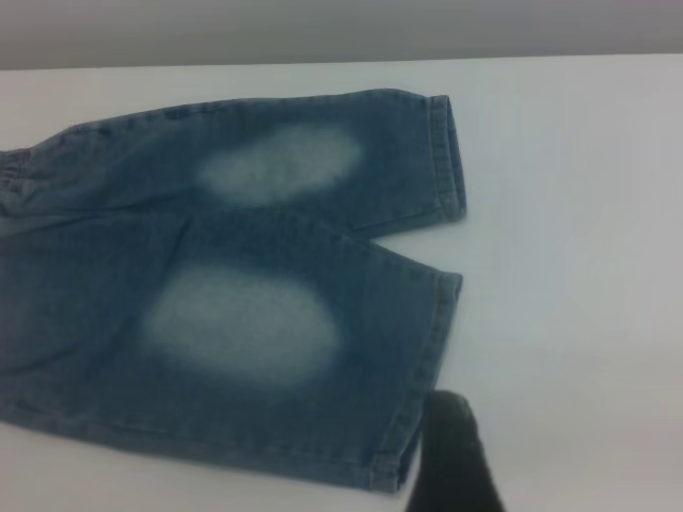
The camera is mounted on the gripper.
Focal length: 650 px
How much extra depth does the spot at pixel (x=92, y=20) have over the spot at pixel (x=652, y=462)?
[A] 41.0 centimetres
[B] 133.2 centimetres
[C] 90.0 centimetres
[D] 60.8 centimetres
A
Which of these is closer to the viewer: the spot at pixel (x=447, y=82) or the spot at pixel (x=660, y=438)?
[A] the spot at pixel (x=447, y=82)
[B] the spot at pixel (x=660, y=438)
B
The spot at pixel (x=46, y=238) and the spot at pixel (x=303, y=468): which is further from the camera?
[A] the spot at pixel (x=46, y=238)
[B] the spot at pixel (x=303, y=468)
A
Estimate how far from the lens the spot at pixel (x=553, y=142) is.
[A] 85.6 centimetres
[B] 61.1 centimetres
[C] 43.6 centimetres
B
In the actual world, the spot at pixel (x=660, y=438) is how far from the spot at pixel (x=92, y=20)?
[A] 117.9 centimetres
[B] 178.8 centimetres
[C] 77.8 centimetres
C
